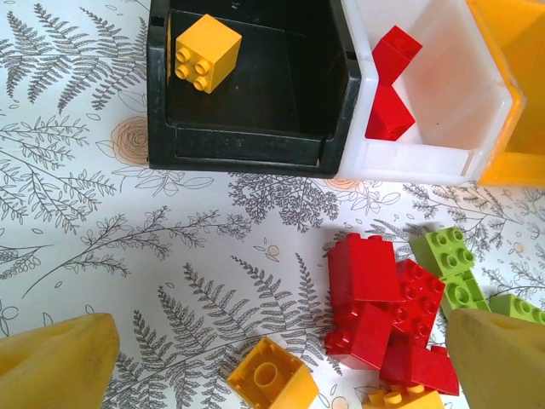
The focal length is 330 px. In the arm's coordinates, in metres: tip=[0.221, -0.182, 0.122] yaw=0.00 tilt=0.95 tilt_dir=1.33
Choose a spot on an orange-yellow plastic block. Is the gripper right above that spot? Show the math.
Orange-yellow plastic block: pixel (271, 379)
Where the gripper would land: (221, 348)
Offset right in the image ≈ 0.024 m
Offset up in the image ≈ -0.015 m
Image right, in the arm's axes = (cos(yaw), sin(yaw)) = (cos(0.00), sin(0.00)) = (1.000, 0.000)
Image up, in the arm's axes = (-sin(yaw), cos(yaw)) = (0.000, 1.000)
Move = offset right * image right + offset up * image up = 0.024 * (1.000, 0.000) + (-0.015) * (0.000, 1.000) = (0.024, -0.015) m
Target = tip + move = (0.221, -0.182) + (0.024, -0.015) = (0.245, -0.197) m
Distance to move = sqrt(0.024^2 + (-0.015)^2) = 0.028 m
Lined up (within 0.02 m)? 0.028 >= 0.02, so no
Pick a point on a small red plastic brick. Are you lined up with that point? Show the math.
Small red plastic brick: pixel (358, 341)
Where the gripper would land: (221, 348)
Offset right in the image ≈ 0.070 m
Offset up in the image ≈ 0.003 m
Image right, in the arm's axes = (cos(yaw), sin(yaw)) = (cos(0.00), sin(0.00)) = (1.000, 0.000)
Image up, in the arm's axes = (-sin(yaw), cos(yaw)) = (0.000, 1.000)
Move = offset right * image right + offset up * image up = 0.070 * (1.000, 0.000) + 0.003 * (0.000, 1.000) = (0.070, 0.003) m
Target = tip + move = (0.221, -0.182) + (0.070, 0.003) = (0.291, -0.179) m
Distance to move = sqrt(0.070^2 + 0.003^2) = 0.070 m
Lined up (within 0.02 m)? 0.070 >= 0.02, so no
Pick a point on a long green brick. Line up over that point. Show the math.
Long green brick: pixel (441, 251)
Where the gripper would land: (221, 348)
Offset right in the image ≈ 0.149 m
Offset up in the image ≈ 0.063 m
Image right, in the arm's axes = (cos(yaw), sin(yaw)) = (cos(0.00), sin(0.00)) = (1.000, 0.000)
Image up, in the arm's axes = (-sin(yaw), cos(yaw)) = (0.000, 1.000)
Move = offset right * image right + offset up * image up = 0.149 * (1.000, 0.000) + 0.063 * (0.000, 1.000) = (0.149, 0.063) m
Target = tip + move = (0.221, -0.182) + (0.149, 0.063) = (0.370, -0.119) m
Distance to move = sqrt(0.149^2 + 0.063^2) = 0.162 m
Lined up already (within 0.02 m)? 0.162 >= 0.02, so no
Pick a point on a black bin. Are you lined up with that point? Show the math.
Black bin: pixel (277, 117)
Where the gripper would land: (221, 348)
Offset right in the image ≈ 0.033 m
Offset up in the image ≈ 0.170 m
Image right, in the arm's axes = (cos(yaw), sin(yaw)) = (cos(0.00), sin(0.00)) = (1.000, 0.000)
Image up, in the arm's axes = (-sin(yaw), cos(yaw)) = (0.000, 1.000)
Move = offset right * image right + offset up * image up = 0.033 * (1.000, 0.000) + 0.170 * (0.000, 1.000) = (0.033, 0.170) m
Target = tip + move = (0.221, -0.182) + (0.033, 0.170) = (0.254, -0.012) m
Distance to move = sqrt(0.033^2 + 0.170^2) = 0.173 m
Lined up (within 0.02 m)? 0.173 >= 0.02, so no
